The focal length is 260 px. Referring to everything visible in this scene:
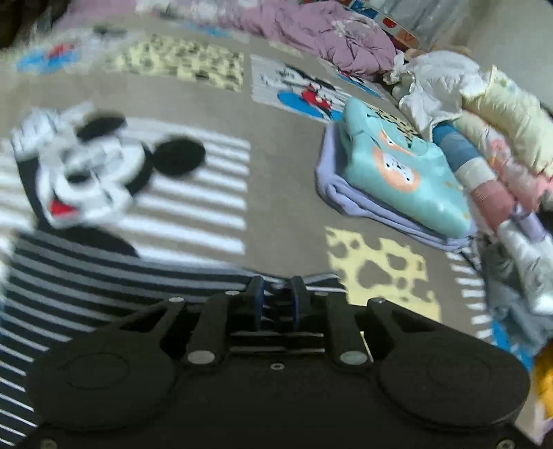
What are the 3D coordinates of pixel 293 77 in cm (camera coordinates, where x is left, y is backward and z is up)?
(-3.8, -56.2, 35.5)

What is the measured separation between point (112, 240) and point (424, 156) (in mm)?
402

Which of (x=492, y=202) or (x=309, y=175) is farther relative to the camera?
(x=492, y=202)

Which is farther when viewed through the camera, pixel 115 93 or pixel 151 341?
pixel 115 93

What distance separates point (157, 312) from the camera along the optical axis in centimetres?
8.5

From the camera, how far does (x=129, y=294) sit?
133 mm

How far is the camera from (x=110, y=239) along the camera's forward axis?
6.10 inches

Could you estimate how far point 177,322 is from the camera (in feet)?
0.26

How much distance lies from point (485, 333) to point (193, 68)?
652mm

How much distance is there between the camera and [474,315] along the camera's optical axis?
263 mm

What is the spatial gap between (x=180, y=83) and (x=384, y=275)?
1.285ft

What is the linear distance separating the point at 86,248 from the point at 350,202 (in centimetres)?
24.9

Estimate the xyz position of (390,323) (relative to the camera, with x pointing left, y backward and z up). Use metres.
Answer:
(-0.038, -0.077, -0.034)

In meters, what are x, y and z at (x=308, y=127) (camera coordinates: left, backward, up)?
(-0.048, -0.385, 0.148)

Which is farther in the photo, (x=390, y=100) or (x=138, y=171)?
(x=390, y=100)

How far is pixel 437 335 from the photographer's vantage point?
5.9cm

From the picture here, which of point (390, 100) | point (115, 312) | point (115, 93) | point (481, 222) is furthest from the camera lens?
point (390, 100)

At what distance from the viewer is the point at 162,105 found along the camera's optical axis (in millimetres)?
287

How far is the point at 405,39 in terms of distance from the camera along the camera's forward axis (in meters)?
1.15

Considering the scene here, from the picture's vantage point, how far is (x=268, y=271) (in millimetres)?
194

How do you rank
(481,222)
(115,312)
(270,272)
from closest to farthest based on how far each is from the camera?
1. (115,312)
2. (270,272)
3. (481,222)

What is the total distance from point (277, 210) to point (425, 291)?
19.3 centimetres

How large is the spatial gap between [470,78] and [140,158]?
37.23 inches
